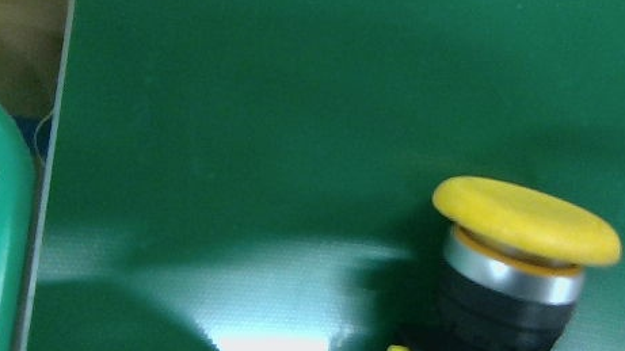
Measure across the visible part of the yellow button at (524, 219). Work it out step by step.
Actual span ≈ 4.0 cm
Edges: (434, 195), (620, 246)
Span in the image = √((620 - 434)² + (246 - 195)²) = 193 px
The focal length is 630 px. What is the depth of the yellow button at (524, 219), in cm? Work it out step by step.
Distance from the camera = focal length × actual span / span in the image = 630 × 4.0 / 193 = 13.1 cm
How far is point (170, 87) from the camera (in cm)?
12.5
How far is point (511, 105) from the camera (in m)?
0.142
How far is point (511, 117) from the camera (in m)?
0.142
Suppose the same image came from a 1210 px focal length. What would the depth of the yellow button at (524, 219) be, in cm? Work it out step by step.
Distance from the camera = focal length × actual span / span in the image = 1210 × 4.0 / 193 = 25.1 cm
